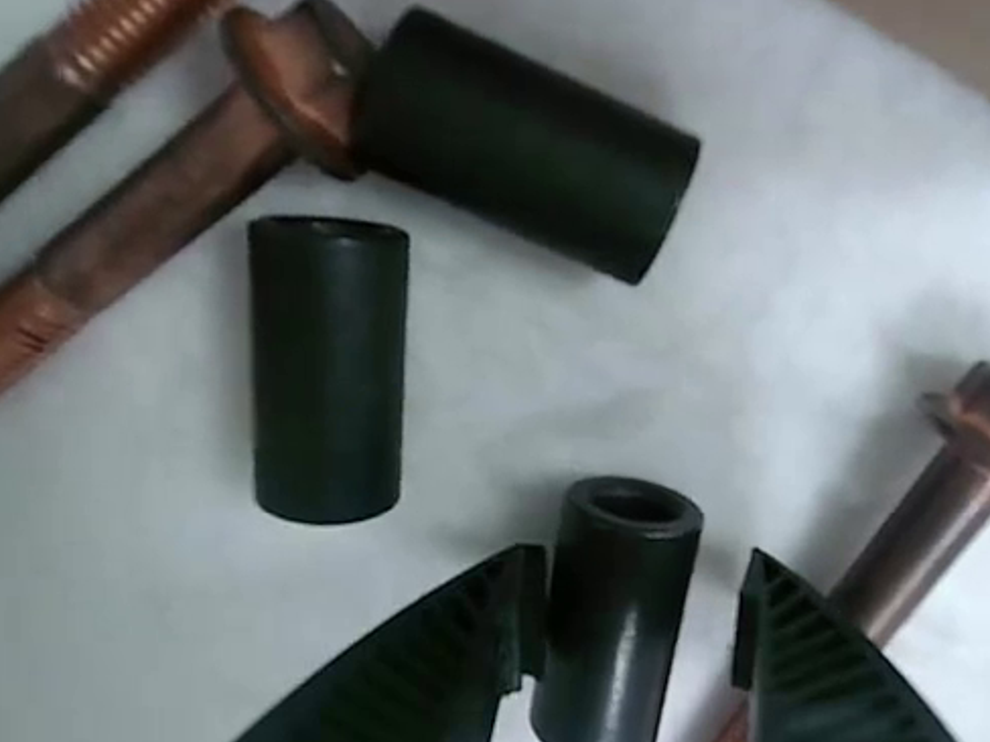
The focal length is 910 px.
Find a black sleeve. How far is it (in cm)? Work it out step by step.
Position in the image: (619, 641)
Endpoints: (549, 608), (678, 636)
Size in the image = √((678 − 549)² + (636 − 608)²) = 132 px
Physical size ≈ 1.7 cm
Distance from the camera = focal length × physical size ÷ size in the image = 910 × 1.7 ÷ 132 = 11.7 cm
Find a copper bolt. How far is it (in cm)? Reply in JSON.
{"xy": [928, 550], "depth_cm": 11.4}
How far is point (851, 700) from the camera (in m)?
0.097
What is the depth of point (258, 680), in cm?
13.1
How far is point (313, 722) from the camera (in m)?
0.096
